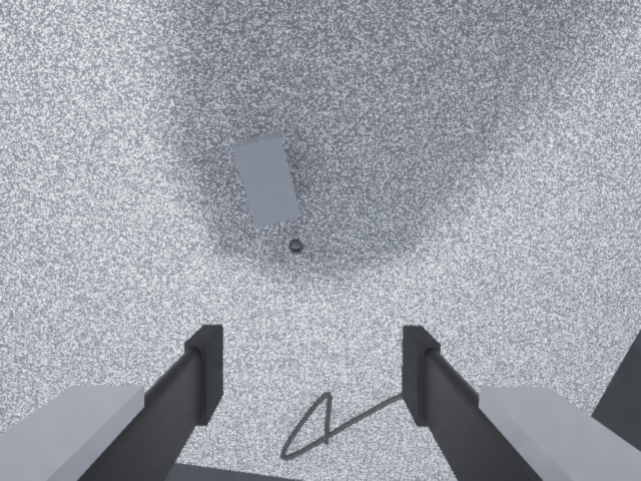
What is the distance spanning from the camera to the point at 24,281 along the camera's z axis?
41.3 cm

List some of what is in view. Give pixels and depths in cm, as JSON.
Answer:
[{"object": "block", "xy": [266, 179], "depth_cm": 35.5}, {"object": "nut", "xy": [295, 242], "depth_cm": 41.9}]

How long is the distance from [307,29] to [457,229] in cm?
23.6

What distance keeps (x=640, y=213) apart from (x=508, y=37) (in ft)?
0.779

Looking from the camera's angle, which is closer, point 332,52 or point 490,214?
point 332,52

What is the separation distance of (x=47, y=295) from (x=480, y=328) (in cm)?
44.8

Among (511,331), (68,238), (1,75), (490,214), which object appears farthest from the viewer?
(511,331)

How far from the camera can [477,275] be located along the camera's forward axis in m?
0.458

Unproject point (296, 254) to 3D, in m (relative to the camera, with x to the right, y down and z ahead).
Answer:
(-0.023, 0.013, 0.430)

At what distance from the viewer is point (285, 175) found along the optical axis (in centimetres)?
35.5

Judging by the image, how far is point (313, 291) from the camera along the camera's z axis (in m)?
0.446

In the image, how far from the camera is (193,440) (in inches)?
19.38

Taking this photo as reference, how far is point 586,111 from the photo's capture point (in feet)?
1.351

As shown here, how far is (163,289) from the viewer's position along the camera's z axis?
0.429 m

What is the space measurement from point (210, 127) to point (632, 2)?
15.33 inches

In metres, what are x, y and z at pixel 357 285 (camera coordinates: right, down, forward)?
(0.038, 0.046, 0.448)

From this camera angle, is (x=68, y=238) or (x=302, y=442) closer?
(x=68, y=238)

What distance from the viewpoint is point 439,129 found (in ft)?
1.325
